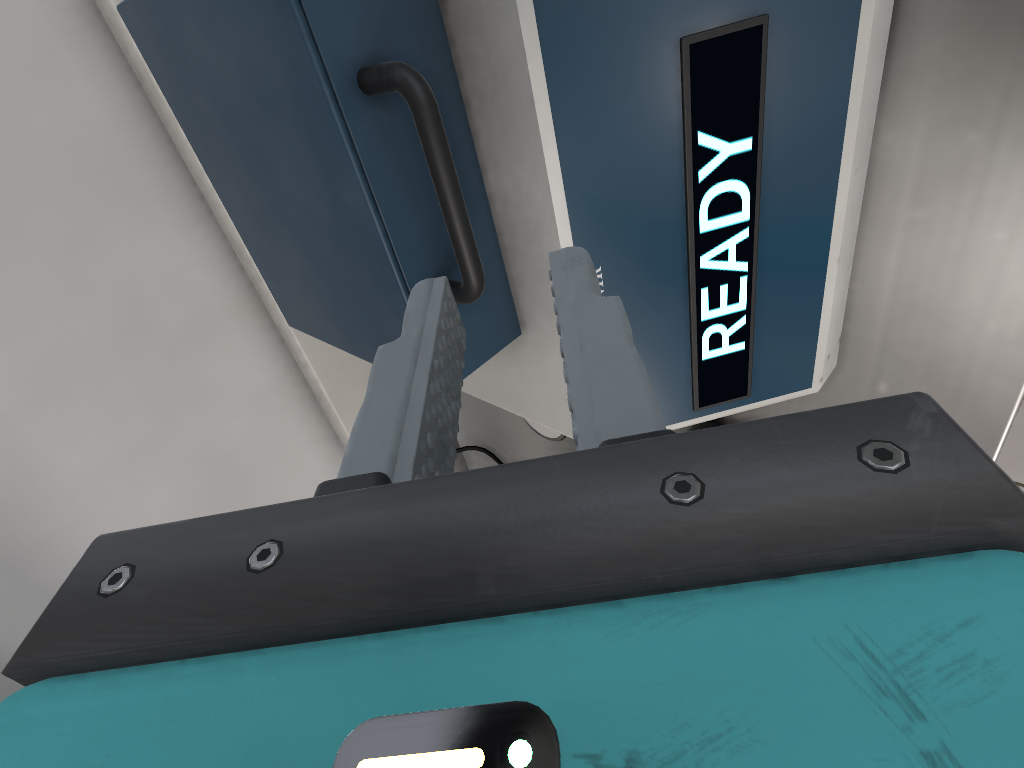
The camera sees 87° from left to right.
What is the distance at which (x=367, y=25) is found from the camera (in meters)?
0.20

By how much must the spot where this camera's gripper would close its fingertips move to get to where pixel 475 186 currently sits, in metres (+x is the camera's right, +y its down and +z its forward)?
(-0.016, -0.071, 0.110)

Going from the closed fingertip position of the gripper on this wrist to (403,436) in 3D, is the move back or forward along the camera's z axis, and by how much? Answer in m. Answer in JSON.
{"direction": "back", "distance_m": 0.053}

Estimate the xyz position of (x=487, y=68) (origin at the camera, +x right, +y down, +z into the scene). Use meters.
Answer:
(-0.010, -0.133, 0.227)

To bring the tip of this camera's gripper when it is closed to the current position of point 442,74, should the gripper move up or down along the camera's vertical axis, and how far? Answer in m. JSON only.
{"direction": "up", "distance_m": 0.108}

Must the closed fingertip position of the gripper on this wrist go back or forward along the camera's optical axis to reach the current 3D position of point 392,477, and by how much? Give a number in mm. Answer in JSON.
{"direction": "back", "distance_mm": 61}

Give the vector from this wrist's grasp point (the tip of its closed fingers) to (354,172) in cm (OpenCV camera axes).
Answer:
(-6.2, -6.0, 6.6)

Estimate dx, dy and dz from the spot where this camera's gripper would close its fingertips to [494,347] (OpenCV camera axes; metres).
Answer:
(-0.008, 0.005, 0.151)

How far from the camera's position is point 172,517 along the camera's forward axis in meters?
0.59

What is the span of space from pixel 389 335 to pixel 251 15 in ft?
0.47

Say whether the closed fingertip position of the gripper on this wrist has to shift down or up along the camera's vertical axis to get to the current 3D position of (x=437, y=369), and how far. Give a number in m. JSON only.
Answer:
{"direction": "down", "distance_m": 0.022}

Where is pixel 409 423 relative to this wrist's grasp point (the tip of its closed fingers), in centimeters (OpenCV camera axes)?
(-1.7, 3.2, -5.0)

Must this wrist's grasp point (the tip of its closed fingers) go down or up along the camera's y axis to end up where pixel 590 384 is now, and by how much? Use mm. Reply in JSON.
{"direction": "down", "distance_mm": 25}

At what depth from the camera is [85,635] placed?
63 mm

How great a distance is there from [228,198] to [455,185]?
0.20 m

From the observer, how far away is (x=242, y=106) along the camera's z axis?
249 millimetres

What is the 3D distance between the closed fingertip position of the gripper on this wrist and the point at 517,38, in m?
0.12

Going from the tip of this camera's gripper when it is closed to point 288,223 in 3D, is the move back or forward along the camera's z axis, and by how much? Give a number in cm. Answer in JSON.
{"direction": "forward", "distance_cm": 14.0}

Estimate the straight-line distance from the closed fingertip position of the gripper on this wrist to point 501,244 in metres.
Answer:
0.14

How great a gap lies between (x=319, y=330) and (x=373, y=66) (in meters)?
0.19
